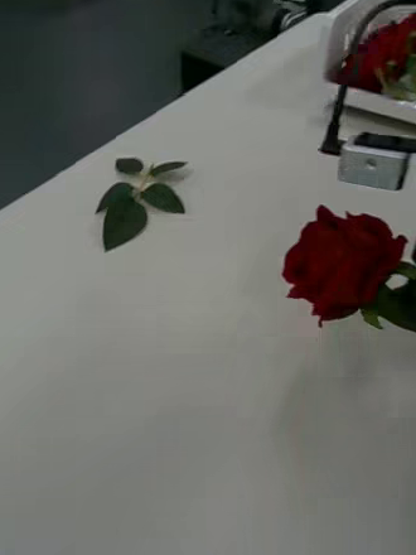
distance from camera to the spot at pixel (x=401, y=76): 69 centimetres
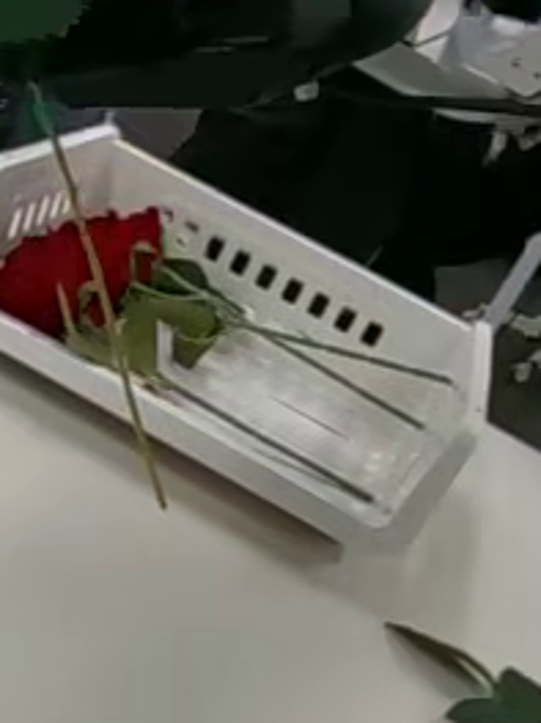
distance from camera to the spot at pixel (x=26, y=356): 70 centimetres
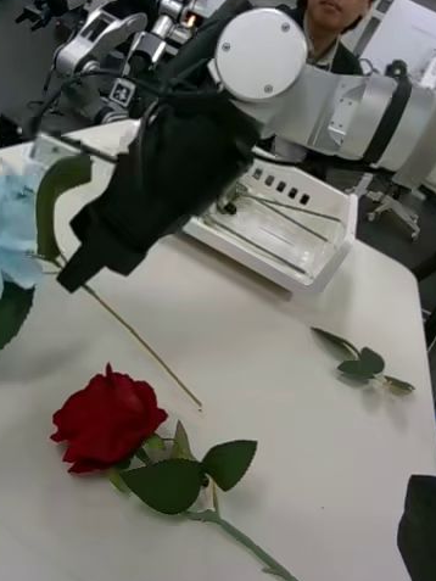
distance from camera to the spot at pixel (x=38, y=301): 49 centimetres
